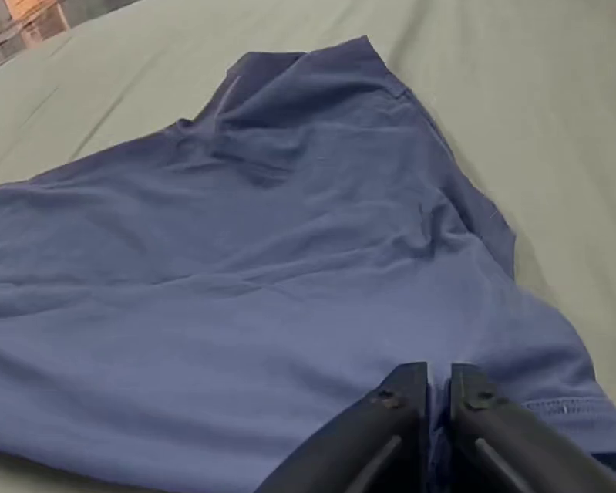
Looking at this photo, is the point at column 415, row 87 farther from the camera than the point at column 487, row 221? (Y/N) Y
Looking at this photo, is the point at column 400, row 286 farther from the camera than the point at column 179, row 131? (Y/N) N
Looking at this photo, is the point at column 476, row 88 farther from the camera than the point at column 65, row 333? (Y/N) Y
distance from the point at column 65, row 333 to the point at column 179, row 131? 192 mm
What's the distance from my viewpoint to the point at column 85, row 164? 391 mm
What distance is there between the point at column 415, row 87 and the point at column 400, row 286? 217 mm
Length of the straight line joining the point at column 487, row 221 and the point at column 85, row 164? 358 mm
